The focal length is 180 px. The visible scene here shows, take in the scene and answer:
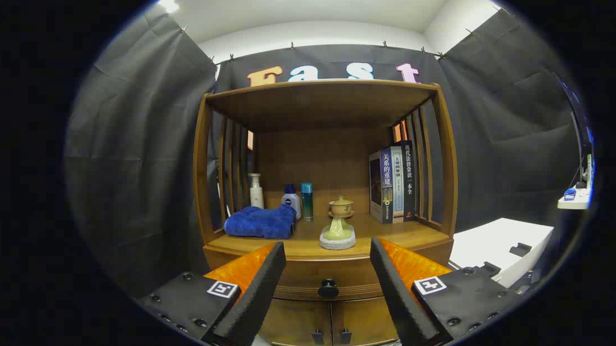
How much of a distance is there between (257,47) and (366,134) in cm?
144.2

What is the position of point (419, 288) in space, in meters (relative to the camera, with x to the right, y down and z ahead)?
(0.049, 0.063, 0.056)

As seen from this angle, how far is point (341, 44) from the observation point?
3.707ft

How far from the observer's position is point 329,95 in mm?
402

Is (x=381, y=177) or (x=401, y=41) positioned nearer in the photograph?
(x=381, y=177)

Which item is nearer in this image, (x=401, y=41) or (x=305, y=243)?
(x=305, y=243)

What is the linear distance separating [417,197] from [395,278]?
476 mm

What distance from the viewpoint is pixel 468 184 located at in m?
0.902

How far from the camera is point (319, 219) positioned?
60.8cm

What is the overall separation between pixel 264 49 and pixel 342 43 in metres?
0.671

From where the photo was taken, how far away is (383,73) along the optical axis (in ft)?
3.548

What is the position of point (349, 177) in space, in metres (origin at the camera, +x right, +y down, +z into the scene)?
(0.158, 0.021, 0.682)

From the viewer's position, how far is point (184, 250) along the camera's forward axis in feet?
2.623

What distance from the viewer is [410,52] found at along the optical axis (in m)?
1.075

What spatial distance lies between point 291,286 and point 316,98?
49.3 centimetres

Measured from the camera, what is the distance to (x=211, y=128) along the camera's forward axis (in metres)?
1.162

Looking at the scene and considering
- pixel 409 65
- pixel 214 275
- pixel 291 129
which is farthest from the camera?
pixel 409 65

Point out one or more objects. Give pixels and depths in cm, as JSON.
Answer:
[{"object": "pump bottle", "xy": [256, 191], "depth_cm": 61.7}, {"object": "lidded ceramic cup", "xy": [340, 207], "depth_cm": 58.5}, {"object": "folded blue towel", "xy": [260, 222], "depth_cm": 41.5}, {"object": "worktop", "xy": [406, 234], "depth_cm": 37.5}, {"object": "pale ornament", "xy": [337, 232], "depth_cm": 35.3}]
